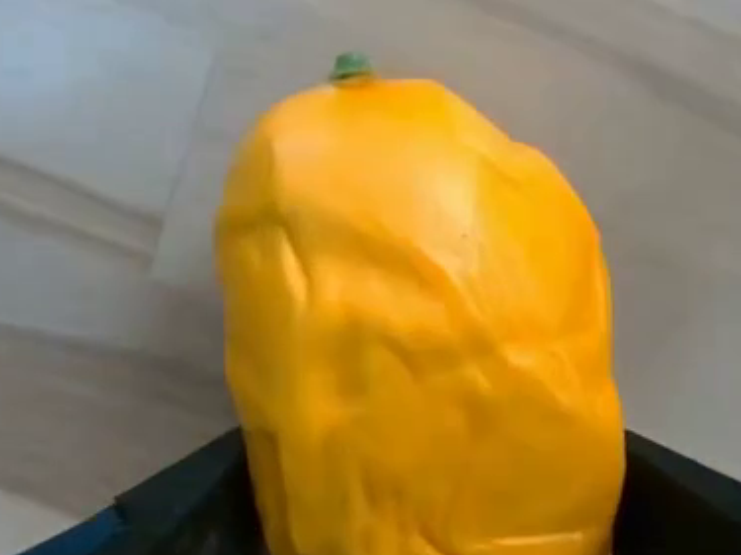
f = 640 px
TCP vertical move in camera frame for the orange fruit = Up
